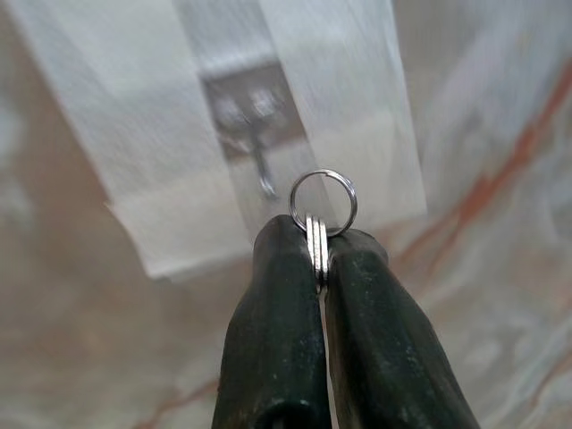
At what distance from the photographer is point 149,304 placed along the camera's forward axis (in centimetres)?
12.5

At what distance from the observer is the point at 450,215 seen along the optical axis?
0.474ft

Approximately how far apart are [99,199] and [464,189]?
129 millimetres

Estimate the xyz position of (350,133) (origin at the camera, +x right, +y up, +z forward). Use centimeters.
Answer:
(2.0, 2.5, 11.4)

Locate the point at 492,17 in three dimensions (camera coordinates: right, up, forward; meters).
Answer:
(0.063, 0.060, 0.109)

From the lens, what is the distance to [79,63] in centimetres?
8.6

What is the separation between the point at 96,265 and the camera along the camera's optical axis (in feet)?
0.371

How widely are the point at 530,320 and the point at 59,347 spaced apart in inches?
9.08

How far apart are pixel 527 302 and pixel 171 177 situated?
19.4 cm

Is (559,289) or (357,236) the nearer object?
(357,236)

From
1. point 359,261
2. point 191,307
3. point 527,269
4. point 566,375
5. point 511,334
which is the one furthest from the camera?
point 566,375

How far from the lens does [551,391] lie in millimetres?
257

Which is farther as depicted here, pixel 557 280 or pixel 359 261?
pixel 557 280

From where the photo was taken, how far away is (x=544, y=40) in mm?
118

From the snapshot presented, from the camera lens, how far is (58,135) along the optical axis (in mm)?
93

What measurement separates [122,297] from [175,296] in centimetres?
1.7

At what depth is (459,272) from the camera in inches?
6.42

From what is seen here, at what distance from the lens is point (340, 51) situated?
0.102 m

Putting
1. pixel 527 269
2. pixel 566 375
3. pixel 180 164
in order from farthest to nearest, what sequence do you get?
pixel 566 375 > pixel 527 269 > pixel 180 164

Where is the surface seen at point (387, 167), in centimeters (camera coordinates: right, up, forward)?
(3.4, 1.5, 12.4)

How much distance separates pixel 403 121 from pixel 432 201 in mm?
37

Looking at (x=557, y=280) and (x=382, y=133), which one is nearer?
(x=382, y=133)

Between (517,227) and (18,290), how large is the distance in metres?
0.195
